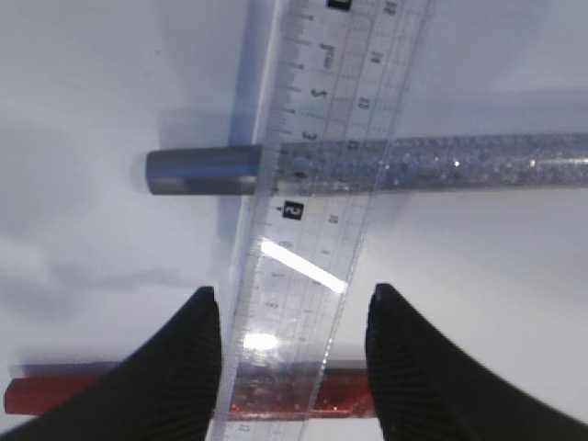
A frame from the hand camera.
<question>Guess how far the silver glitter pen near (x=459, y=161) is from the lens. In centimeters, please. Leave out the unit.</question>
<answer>11.3</answer>
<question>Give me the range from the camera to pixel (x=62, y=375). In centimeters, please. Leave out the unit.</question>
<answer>15.6</answer>
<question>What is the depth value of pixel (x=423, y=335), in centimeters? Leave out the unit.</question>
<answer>8.9</answer>
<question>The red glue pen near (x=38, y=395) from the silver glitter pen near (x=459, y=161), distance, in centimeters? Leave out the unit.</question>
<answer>15.1</answer>
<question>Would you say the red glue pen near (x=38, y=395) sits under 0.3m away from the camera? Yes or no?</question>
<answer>yes</answer>
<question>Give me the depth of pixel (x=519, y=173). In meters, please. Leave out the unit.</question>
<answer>0.114</answer>
